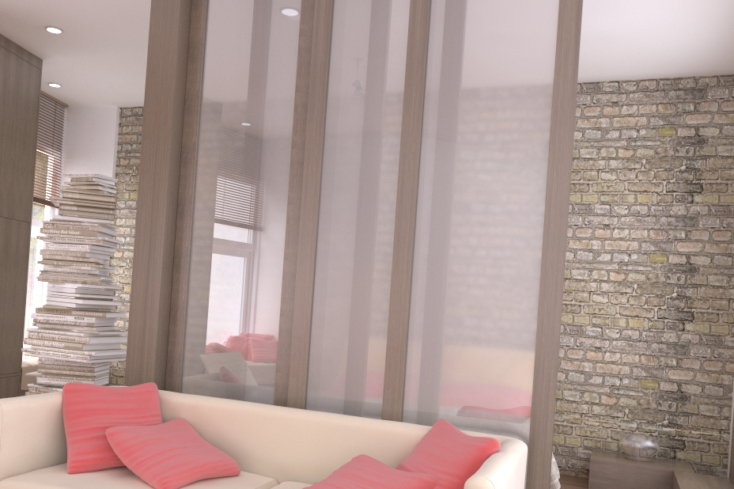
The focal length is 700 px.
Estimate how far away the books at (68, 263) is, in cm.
502.8
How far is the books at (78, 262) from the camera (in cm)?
503.1
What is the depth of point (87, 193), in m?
5.01
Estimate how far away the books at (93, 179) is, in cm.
502.3
